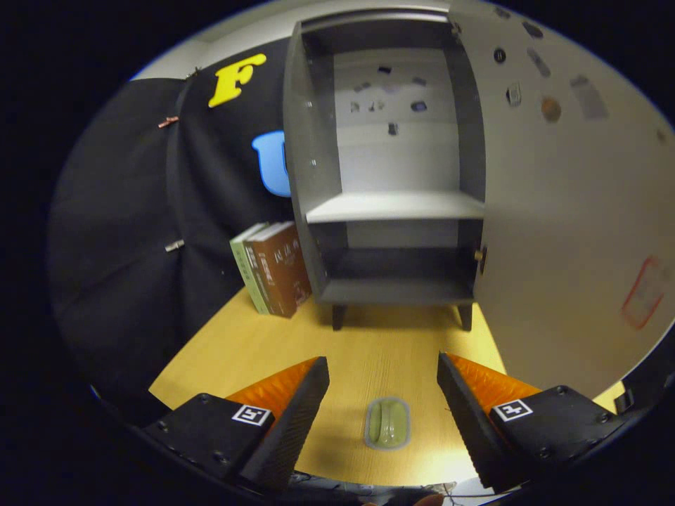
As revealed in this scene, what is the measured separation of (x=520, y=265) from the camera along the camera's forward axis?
0.228 metres

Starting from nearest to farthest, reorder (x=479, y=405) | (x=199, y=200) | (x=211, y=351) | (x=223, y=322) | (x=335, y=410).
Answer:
(x=479, y=405), (x=335, y=410), (x=211, y=351), (x=223, y=322), (x=199, y=200)

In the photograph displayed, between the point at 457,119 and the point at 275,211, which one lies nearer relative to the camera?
the point at 457,119

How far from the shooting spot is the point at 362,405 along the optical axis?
336mm

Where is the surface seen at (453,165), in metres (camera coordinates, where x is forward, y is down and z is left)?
(0.573, -0.305, -0.326)

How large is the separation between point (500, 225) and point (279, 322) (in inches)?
24.11

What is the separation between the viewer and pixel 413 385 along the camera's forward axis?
0.353 metres

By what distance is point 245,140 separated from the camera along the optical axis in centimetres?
74.7

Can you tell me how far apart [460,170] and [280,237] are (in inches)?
21.74

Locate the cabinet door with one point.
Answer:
(580, 211)

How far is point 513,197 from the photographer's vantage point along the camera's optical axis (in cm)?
23.5

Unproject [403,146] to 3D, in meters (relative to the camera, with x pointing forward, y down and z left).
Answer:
(0.596, -0.366, -0.180)

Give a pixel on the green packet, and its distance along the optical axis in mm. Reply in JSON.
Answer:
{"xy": [388, 424], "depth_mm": 278}

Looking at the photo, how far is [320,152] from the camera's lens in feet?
1.716

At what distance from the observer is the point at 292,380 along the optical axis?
107 millimetres

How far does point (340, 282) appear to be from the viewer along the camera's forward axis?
1.840 ft

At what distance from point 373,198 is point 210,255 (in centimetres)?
80.3

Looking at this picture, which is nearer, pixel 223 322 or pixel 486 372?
pixel 486 372

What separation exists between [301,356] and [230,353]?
0.218 meters
